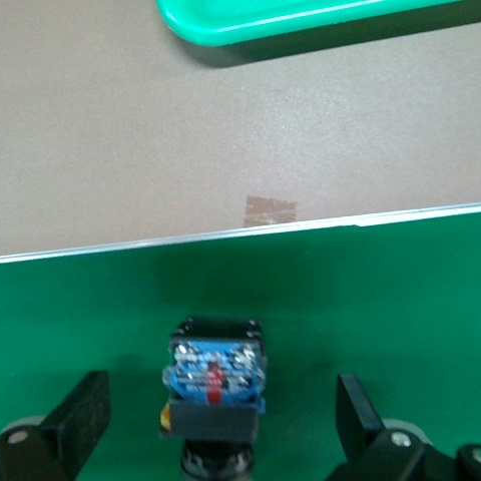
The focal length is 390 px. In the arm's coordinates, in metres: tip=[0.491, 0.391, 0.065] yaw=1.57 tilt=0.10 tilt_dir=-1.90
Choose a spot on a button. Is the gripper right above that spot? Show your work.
Button: pixel (215, 375)
Where the gripper would land: (226, 383)
Error right in the picture: about 0.001 m
Error up in the picture: about 0.015 m
Picture right, in the arm's axes = (cos(yaw), sin(yaw)) = (cos(1.57), sin(1.57)) = (0.001, 1.000)
Picture up, in the arm's axes = (-sin(yaw), cos(yaw)) = (-1.000, 0.001)
Move = error right * picture right + error up * picture up = 0.001 * (0.001, 1.000) + 0.015 * (-1.000, 0.001) = (-0.015, 0.001) m
Goal = tip + move = (0.491, 0.391) + (-0.015, 0.001) = (0.476, 0.392) m
Length of the move = sqrt((-0.015)^2 + 0.001^2) = 0.015 m
Lined up (within 0.02 m)? 0.015 < 0.02, so yes
